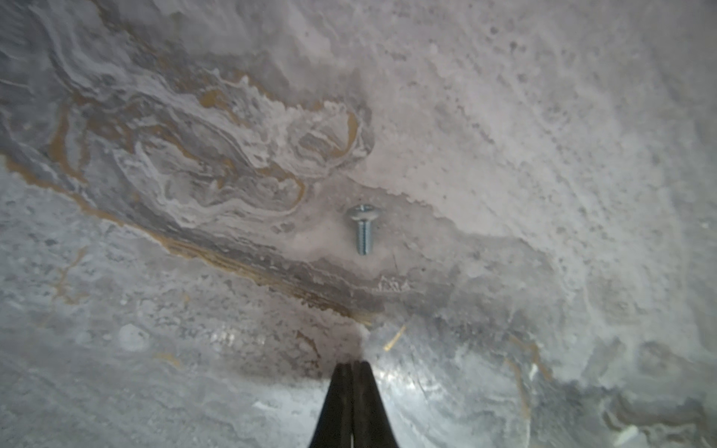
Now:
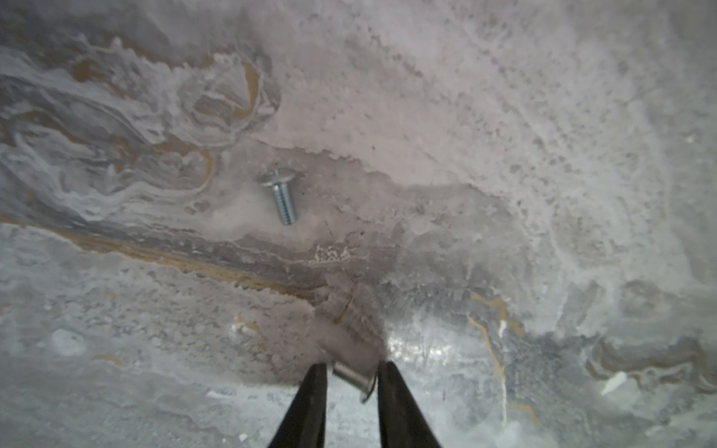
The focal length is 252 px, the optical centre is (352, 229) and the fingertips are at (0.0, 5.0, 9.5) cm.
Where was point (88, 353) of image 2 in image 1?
[150, 351]
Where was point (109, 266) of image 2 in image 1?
[190, 270]
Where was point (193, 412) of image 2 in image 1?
[237, 421]
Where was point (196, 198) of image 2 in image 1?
[284, 220]
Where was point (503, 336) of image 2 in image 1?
[533, 380]
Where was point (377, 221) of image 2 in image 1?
[437, 261]
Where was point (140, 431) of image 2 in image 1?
[181, 435]
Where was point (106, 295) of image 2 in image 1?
[182, 297]
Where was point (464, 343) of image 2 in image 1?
[498, 382]
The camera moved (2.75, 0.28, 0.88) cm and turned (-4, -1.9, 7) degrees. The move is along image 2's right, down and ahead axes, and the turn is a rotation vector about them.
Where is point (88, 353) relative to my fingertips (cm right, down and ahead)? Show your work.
Match in image 1: (150, 351)
Lens distortion: small
Corrected for the turn = (150, 351) rotated by (4, 1.9, -7) degrees = (184, 349)
Disparity in x = 184 - 88 = 96 px
Pixels from centre = 184 - 352 = -168 px
Depth = (focal length · move right - pixels from centre · move ahead) / disparity = (252 · 2.75 - (-168) · 0.88) / 96 = (693 - (-147.84)) / 96 = 840.84 / 96 = 8.8 cm
Right of the camera ≈ -9.2 cm
Down from the camera ≈ 4.1 cm
From the fingertips = (right, down, depth) - fingertips = (-9.2, 4.1, 8.8) - (0.0, 5.0, 9.5) = (-9.2, -0.9, -0.7) cm
Between the fingers? no
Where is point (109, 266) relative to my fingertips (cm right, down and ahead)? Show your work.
Match in image 1: (190, 270)
Lens distortion: small
Corrected for the turn = (190, 270) rotated by (4, 1.9, -7) degrees = (208, 270)
Disparity in x = 208 - 109 = 99 px
Pixels from centre = 208 - 352 = -144 px
Depth = (focal length · move right - pixels from centre · move ahead) / disparity = (252 · 2.75 - (-144) · 0.88) / 99 = (693 - (-126.72)) / 99 = 819.72 / 99 = 8.3 cm
Right of the camera = (x - centre x) · depth / focal length = (109 - 352) · 8.3 / 252 = -8.0 cm
Down from the camera = (y - centre y) · depth / focal length = (266 - 229) · 8.3 / 252 = 1.2 cm
From the fingertips = (right, down, depth) - fingertips = (-8.0, 1.2, 8.3) - (0.0, 5.0, 9.5) = (-8.0, -3.8, -1.2) cm
Between the fingers? no
